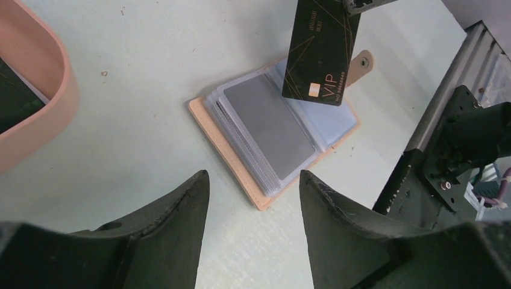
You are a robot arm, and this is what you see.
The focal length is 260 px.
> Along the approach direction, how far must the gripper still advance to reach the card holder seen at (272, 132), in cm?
6.4 centimetres.
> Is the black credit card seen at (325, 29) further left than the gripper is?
No.
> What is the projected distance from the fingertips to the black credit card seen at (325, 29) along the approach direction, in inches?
4.9 inches.
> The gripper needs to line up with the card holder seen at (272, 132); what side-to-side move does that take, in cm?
Right: 1.4 centimetres.
